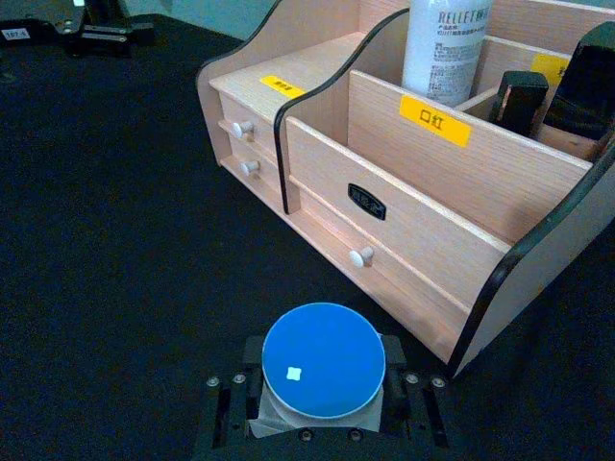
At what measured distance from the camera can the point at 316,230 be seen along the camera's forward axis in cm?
29.1

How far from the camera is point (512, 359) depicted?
0.702 ft

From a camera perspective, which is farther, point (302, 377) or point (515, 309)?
point (515, 309)

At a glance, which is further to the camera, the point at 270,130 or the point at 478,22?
the point at 270,130

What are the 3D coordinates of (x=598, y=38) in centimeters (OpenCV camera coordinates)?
(12.8, -8.4, 16.4)

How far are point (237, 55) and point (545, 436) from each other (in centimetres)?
33.5

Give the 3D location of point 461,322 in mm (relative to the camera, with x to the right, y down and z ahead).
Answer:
(83, 49, 201)

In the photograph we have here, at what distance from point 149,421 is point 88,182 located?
25.4 centimetres

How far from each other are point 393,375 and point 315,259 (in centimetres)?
14.6

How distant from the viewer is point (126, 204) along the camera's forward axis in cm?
34.1

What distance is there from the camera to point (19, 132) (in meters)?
0.45

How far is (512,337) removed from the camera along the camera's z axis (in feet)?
0.73

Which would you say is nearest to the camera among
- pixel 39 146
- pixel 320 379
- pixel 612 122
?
pixel 320 379

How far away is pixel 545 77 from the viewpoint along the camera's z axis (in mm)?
196

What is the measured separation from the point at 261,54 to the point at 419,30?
16.0 cm

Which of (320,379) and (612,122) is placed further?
(612,122)

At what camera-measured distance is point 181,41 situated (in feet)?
2.13

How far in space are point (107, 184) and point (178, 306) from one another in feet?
0.58

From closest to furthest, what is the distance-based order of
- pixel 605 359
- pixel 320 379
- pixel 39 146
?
1. pixel 320 379
2. pixel 605 359
3. pixel 39 146

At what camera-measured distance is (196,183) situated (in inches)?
14.03

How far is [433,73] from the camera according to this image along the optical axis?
8.88 inches

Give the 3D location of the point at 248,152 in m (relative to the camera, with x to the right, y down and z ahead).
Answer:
(-0.050, -0.069, 0.332)

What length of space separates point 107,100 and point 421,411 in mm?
532
